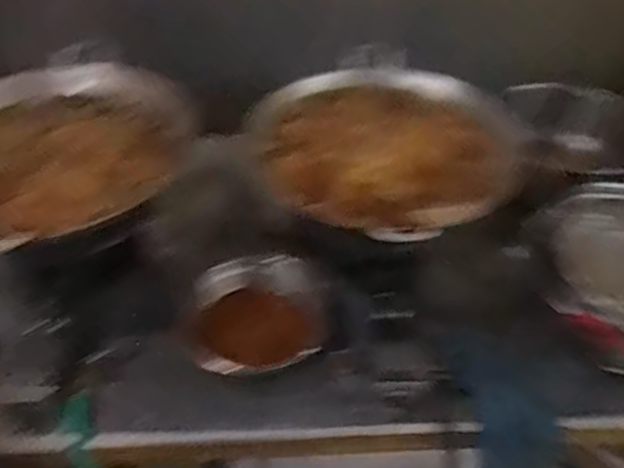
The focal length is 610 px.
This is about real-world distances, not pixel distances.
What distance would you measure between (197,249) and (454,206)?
0.51 m

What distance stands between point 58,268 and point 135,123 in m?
0.29

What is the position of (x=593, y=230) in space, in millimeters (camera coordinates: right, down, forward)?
(513, -6, 1107)

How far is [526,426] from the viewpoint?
38.31 inches

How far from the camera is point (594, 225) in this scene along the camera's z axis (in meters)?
1.10

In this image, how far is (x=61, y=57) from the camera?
1.25 meters

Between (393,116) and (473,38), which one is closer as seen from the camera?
(393,116)

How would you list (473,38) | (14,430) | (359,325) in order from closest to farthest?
(14,430)
(359,325)
(473,38)

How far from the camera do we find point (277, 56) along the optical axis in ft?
4.31

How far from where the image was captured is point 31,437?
906 mm

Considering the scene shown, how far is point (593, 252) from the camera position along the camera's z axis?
110.9 cm

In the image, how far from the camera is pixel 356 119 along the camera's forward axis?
111.7cm

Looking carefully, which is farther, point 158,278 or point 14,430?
point 158,278

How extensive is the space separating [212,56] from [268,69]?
13.8cm

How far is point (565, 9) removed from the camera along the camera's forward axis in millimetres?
1396

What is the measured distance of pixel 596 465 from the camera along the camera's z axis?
60.91 inches

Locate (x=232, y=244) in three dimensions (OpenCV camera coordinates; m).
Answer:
(-0.152, 0.020, 1.163)

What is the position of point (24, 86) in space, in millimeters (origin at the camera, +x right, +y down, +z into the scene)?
(-544, -280, 1152)

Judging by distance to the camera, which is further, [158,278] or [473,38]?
[473,38]

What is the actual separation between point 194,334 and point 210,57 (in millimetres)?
563

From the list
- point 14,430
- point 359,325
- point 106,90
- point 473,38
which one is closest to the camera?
point 14,430

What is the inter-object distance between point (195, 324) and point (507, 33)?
97.1 cm

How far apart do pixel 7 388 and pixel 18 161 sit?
0.40 metres
